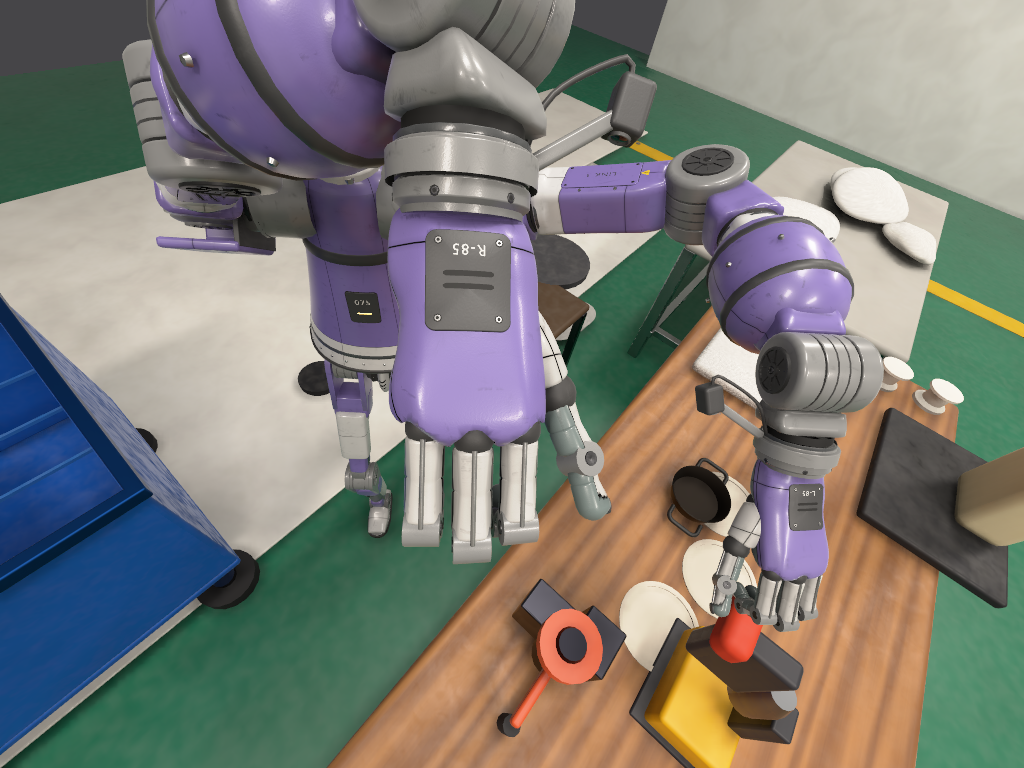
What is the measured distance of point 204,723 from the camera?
121.9 centimetres

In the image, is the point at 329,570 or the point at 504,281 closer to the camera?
the point at 504,281

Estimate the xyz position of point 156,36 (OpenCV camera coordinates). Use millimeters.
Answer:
(-165, -161, 195)

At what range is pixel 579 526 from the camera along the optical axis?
92.9 centimetres

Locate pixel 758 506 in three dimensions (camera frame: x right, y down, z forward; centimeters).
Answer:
(22.3, 11.1, 38.0)

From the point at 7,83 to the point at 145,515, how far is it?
14.888ft

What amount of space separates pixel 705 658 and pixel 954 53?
6199mm

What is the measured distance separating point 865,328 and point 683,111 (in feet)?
14.33

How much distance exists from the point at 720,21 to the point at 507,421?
6.77 metres

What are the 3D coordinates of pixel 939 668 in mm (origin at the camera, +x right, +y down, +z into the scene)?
(1614, 1074, 1585)

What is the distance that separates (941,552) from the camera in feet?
3.22

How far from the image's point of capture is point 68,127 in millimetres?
2918

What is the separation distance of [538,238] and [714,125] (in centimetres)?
393.0

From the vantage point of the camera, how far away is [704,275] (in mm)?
2523

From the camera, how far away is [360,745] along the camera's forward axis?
66.8 cm

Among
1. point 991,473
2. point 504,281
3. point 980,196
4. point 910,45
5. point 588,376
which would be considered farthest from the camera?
point 980,196

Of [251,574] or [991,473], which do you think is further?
[251,574]

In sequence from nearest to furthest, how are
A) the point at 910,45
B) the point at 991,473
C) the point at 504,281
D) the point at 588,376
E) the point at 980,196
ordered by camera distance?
the point at 504,281 → the point at 991,473 → the point at 588,376 → the point at 910,45 → the point at 980,196

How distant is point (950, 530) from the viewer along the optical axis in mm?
1019

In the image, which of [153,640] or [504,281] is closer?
[504,281]

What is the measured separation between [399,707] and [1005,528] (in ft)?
4.44

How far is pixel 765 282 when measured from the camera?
376 mm

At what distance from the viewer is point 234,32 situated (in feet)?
0.55
